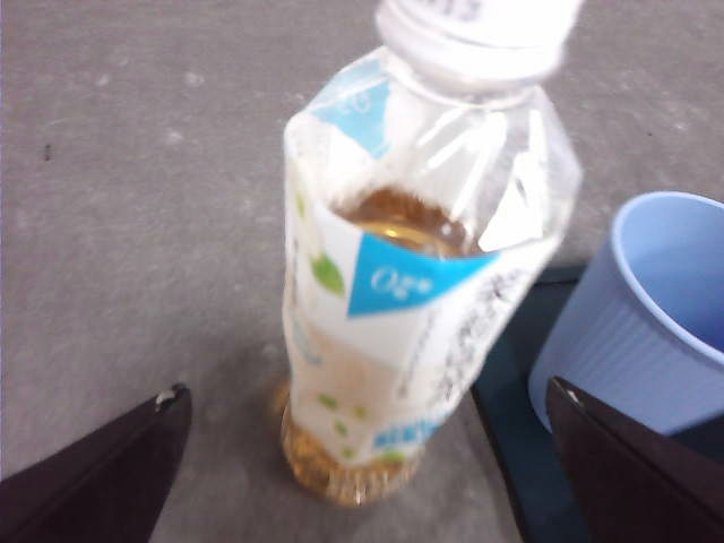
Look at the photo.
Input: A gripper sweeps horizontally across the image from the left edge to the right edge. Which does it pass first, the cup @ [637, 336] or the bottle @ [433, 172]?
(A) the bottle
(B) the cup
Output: A
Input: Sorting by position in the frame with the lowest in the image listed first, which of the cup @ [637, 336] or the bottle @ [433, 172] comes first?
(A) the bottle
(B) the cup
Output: B
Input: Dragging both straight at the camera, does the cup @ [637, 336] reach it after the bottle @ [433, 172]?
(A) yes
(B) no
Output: A
